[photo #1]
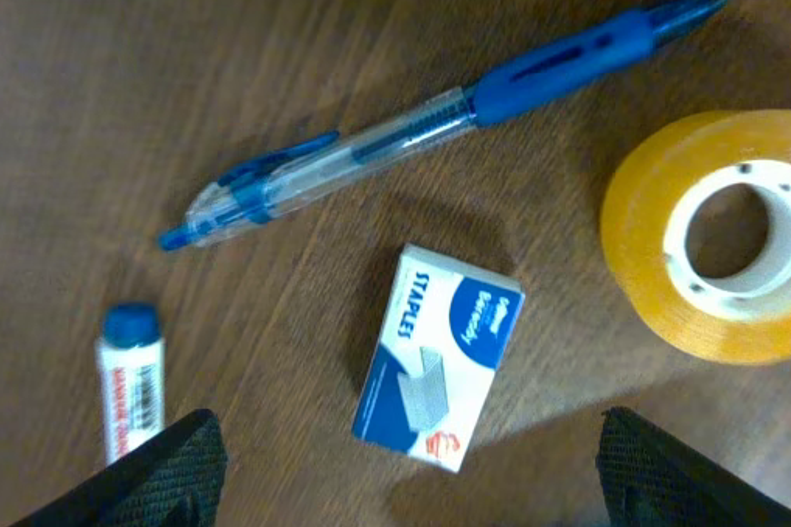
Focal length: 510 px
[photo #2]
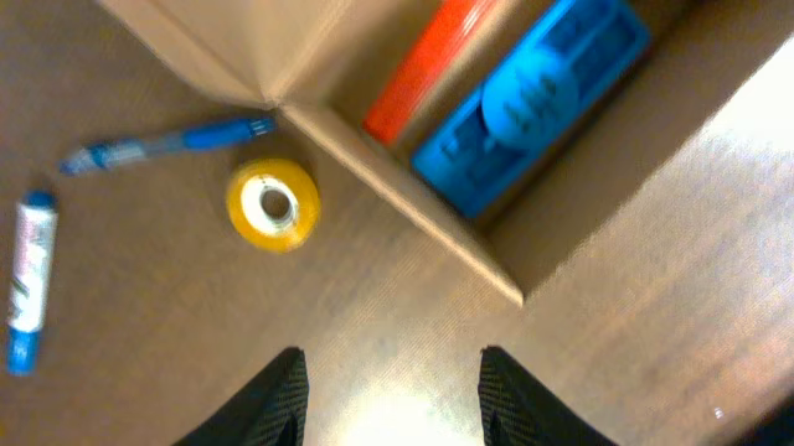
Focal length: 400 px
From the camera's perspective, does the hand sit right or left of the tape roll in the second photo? right
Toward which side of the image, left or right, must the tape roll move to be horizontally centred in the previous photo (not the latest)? left
